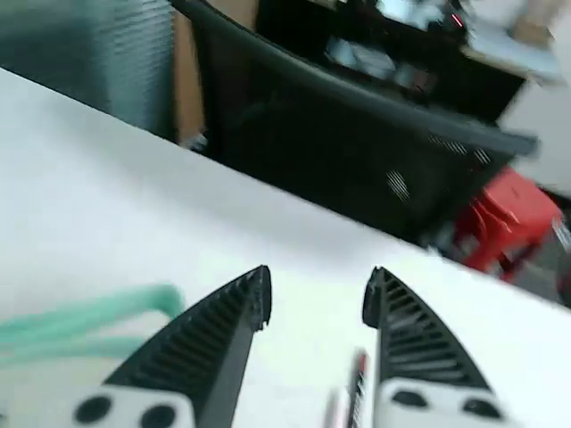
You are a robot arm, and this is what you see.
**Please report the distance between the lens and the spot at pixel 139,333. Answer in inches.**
14.1 inches

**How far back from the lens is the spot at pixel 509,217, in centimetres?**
141.0 centimetres

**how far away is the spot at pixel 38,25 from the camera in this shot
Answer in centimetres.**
78.2 centimetres

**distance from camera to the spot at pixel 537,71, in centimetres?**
135.0 centimetres

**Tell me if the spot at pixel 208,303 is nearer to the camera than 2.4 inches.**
No

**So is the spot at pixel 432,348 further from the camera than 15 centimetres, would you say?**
No

